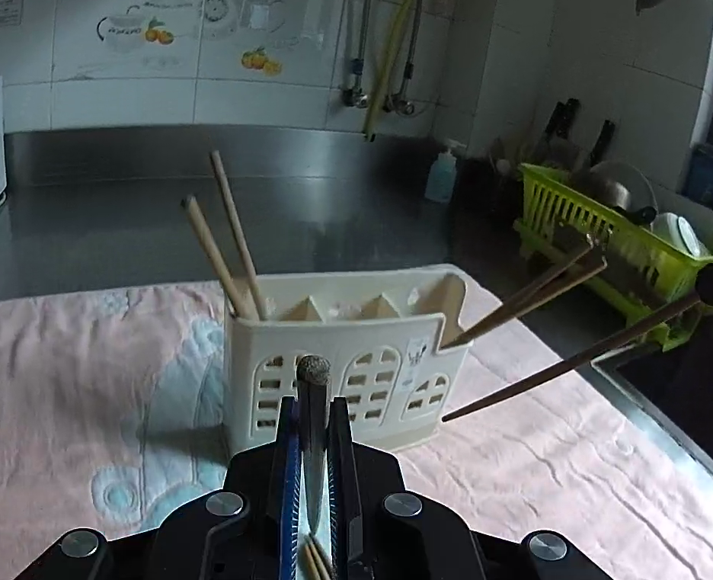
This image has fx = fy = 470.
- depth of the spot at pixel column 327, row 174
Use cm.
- About 117.5 cm.
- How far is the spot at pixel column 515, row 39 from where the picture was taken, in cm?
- About 104.7 cm.
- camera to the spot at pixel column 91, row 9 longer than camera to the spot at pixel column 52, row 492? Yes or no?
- Yes.
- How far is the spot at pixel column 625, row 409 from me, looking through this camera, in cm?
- About 53.3 cm.
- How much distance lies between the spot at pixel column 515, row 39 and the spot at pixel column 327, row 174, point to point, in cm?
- About 61.9 cm.
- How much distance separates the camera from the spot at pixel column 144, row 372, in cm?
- About 41.5 cm.
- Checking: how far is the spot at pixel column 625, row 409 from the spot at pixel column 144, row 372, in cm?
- About 57.6 cm.
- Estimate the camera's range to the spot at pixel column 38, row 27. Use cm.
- About 69.3 cm.
